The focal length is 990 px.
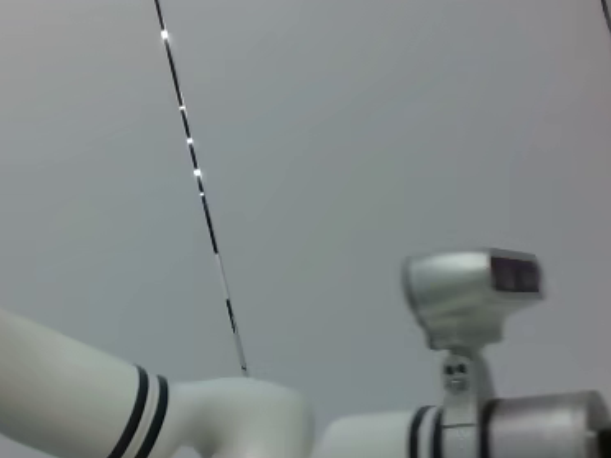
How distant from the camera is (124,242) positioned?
85.7 cm

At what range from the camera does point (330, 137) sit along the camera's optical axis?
0.90 m

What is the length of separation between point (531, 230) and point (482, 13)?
0.20m

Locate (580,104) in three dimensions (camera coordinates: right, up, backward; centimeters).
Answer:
(25.2, 11.4, -93.7)

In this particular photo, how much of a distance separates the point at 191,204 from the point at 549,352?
34.8 centimetres

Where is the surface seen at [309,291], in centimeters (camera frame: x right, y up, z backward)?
(0.4, -5.6, -88.2)

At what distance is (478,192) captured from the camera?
91.4 centimetres

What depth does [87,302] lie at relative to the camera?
845mm

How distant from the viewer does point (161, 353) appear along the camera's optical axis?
0.85 m

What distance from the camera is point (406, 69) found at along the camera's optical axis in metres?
0.92

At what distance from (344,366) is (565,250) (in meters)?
0.23

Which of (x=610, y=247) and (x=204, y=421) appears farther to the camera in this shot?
(x=610, y=247)

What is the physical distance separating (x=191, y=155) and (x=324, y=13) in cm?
17.8

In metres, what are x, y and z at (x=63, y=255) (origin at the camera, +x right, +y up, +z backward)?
(-0.208, -0.023, -0.847)

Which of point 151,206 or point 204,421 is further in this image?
point 151,206

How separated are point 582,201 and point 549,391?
176 millimetres

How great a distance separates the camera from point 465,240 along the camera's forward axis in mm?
907

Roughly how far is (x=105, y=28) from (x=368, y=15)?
23.7 cm

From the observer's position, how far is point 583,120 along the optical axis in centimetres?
93.6

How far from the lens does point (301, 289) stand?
0.88 metres

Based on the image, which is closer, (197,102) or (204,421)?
(204,421)
